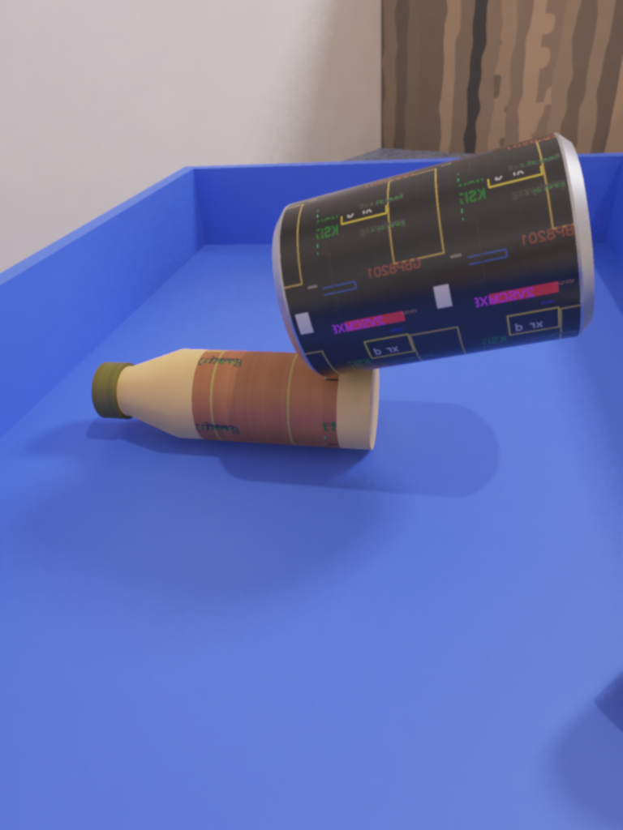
<question>distance camera the bottle at (242, 398)
In m, please.</question>
<answer>0.277</answer>
<question>What distance is there between the bottle at (242, 398) and the spot at pixel (182, 818)? In m, please.</question>
<answer>0.165</answer>
<question>How far do you reckon the spot at pixel (436, 391) is from the can at (439, 261)? In m, please.</question>
<answer>0.142</answer>
<question>What's the depth to the spot at pixel (351, 718)? In m, please.</question>
<answer>0.182</answer>
